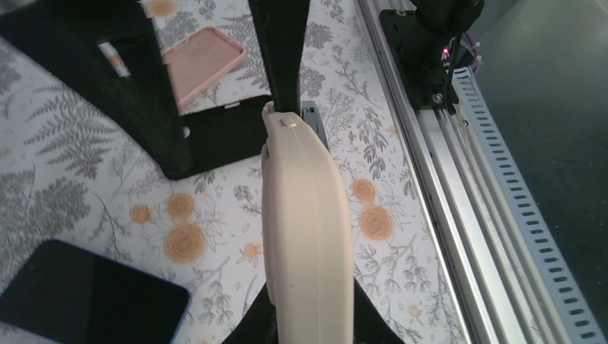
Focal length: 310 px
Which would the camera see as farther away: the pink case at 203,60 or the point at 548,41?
the point at 548,41
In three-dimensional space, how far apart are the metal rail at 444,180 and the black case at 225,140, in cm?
27.2 centimeters
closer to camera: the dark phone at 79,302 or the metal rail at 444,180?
the dark phone
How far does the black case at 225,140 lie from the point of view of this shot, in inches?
14.3 inches
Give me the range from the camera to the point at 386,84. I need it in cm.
44.8 centimeters
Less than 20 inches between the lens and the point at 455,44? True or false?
true
